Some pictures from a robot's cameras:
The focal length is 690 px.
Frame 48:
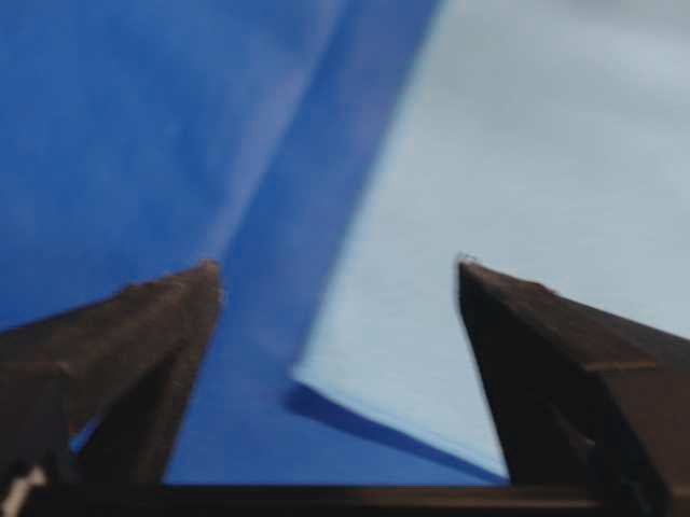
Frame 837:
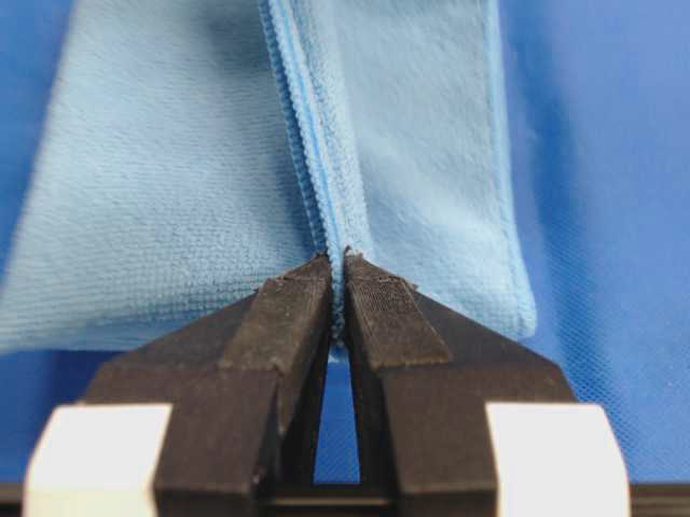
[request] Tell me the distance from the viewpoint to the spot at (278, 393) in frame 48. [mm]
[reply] About 238 mm
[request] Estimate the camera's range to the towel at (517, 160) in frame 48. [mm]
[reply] About 279 mm
